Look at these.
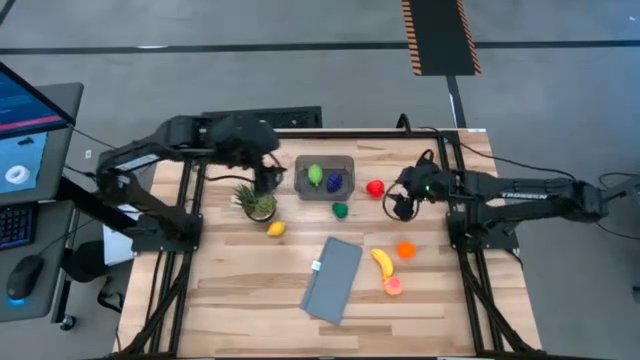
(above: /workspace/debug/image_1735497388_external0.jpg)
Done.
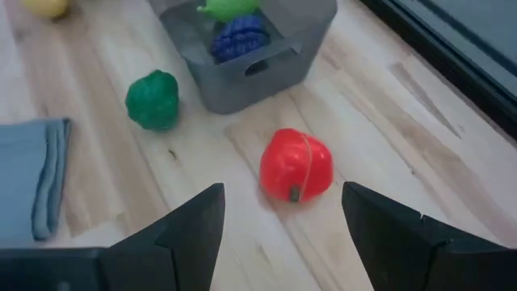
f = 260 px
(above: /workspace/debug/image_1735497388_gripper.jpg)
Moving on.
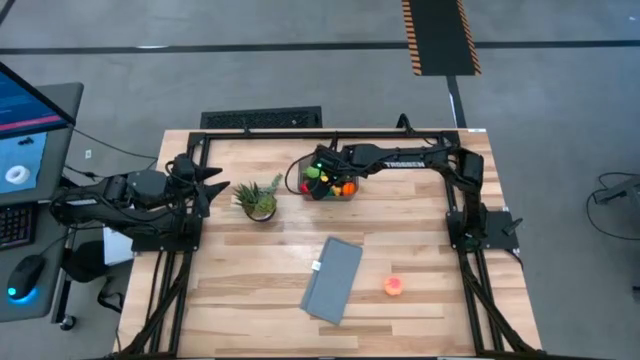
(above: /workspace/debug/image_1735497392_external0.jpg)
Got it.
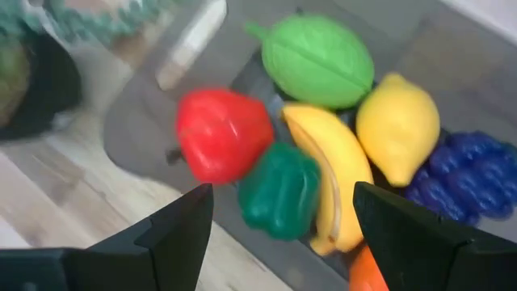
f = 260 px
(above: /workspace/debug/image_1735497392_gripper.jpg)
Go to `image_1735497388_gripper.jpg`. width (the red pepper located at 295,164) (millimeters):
57
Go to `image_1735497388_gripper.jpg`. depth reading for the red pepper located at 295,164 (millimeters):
193
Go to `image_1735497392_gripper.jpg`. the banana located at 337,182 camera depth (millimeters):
147
